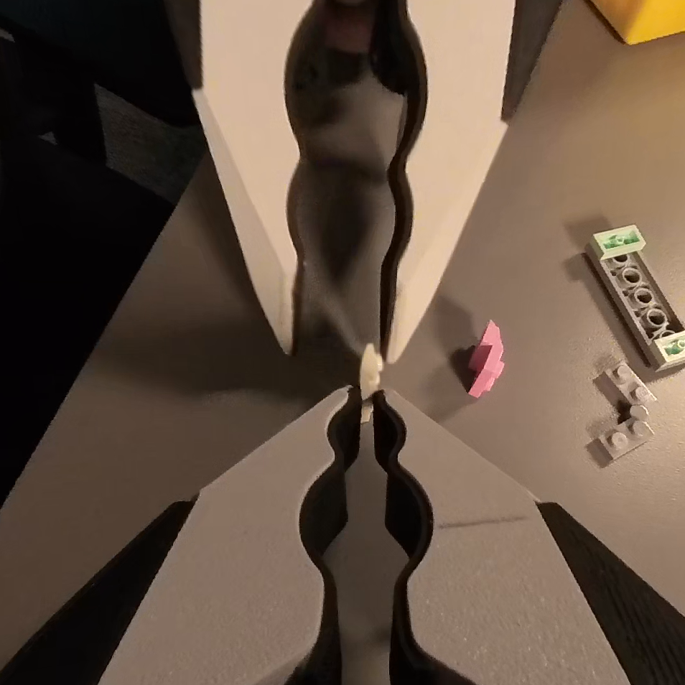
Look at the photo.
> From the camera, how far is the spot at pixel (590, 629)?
0.067 meters
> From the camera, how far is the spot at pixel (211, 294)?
0.182 meters
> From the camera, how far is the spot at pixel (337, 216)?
0.201 meters
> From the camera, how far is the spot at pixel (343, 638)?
0.132 meters
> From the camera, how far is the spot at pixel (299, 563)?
0.080 meters
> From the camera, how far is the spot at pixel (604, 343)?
0.180 meters
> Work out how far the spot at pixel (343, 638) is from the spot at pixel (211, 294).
0.107 meters
